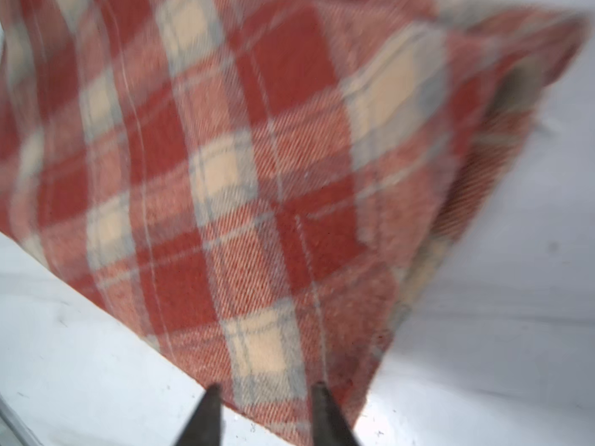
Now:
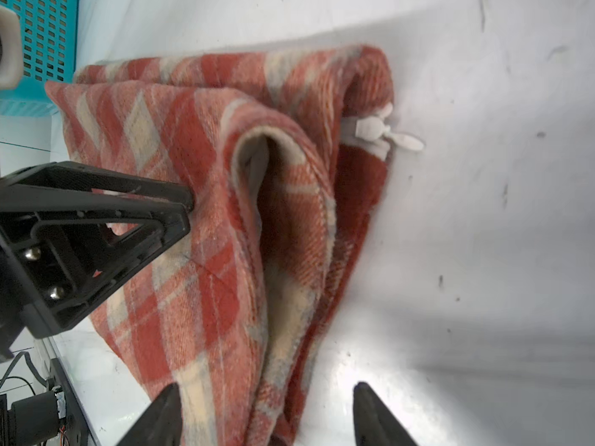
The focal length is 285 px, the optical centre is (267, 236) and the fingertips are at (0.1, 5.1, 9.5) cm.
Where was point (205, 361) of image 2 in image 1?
[289, 307]
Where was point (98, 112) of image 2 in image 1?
out of view
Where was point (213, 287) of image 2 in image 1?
[303, 228]
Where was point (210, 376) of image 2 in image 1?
[297, 323]
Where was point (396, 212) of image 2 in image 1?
[520, 184]
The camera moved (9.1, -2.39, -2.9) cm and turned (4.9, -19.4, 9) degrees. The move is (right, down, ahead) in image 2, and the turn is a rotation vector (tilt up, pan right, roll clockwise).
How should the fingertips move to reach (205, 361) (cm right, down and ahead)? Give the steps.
In image 1: (289, 307)
Lens distortion: small
Without the rotation = (289, 307) rotated by (-4.9, 19.4, -9) degrees = (409, 329)
Shift in x = 409 - 205 = 204 px
Pixels from centre = 409 - 267 = 142 px
Depth = (focal length * move right - pixels from centre * move ahead) / shift = (285 * 9.1 - 142 * (-2.9)) / 204 = (2593.5 - (-411.8)) / 204 = 3005.3 / 204 = 14.7 cm
Right of the camera ≈ -3.2 cm
Down from the camera ≈ 6.0 cm
From the fingertips = (right, down, depth) - fingertips = (-3.2, 6.0, 14.7) - (0.1, 5.1, 9.5) = (-3.3, 0.9, 5.2) cm
Between the fingers? no
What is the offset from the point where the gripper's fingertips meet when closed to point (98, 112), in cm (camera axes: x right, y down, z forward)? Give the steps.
In image 1: out of view, so can't triangulate
Depth by eye ≈ 25.3 cm
Right of the camera ≈ -14.9 cm
Down from the camera ≈ -10.3 cm
From the fingertips = (right, down, depth) - fingertips = (-14.9, -10.3, 25.3) - (0.1, 5.1, 9.5) = (-15.0, -15.4, 15.8) cm
Between the fingers? no
